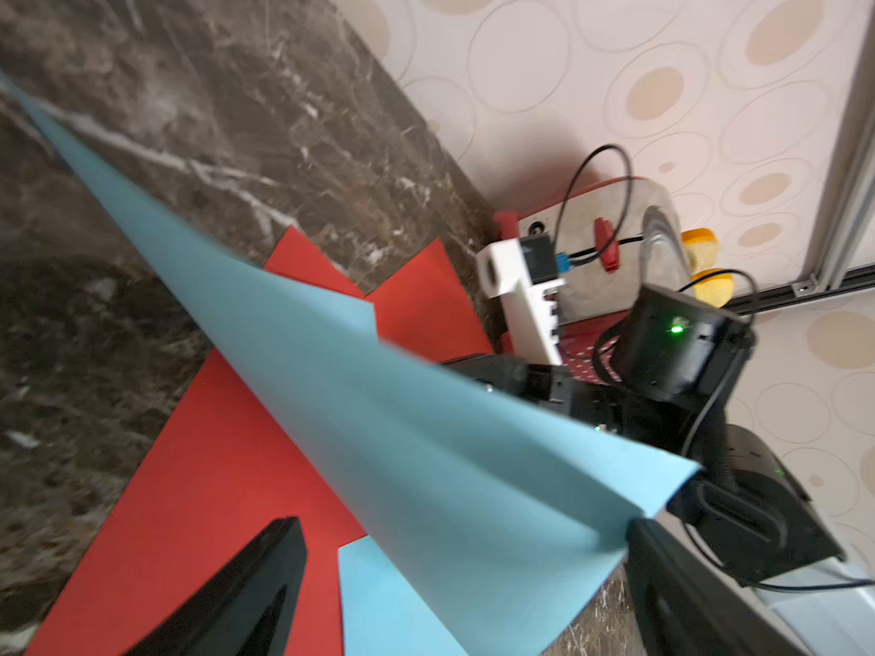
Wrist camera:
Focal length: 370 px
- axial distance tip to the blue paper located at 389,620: 5.0 cm
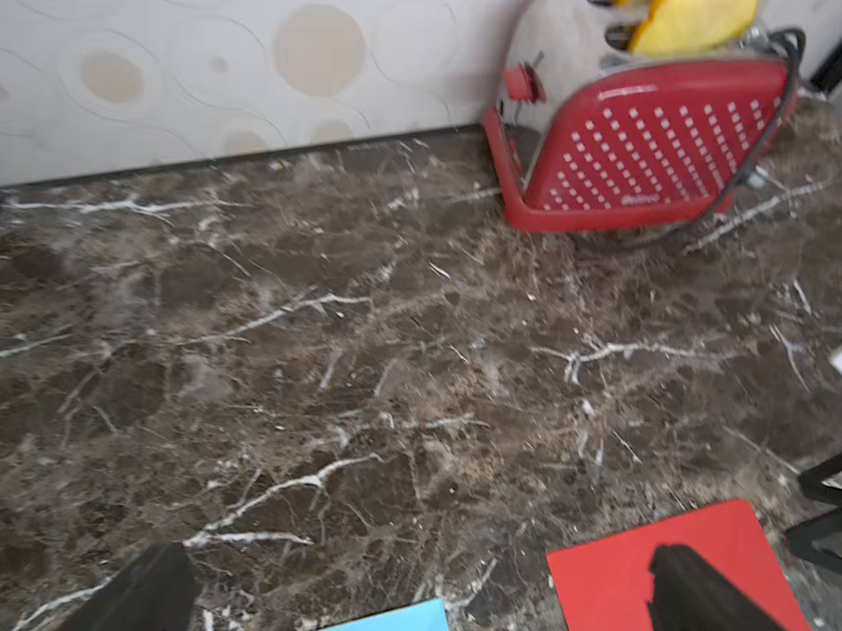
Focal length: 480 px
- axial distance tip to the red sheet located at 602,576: 19.0 cm
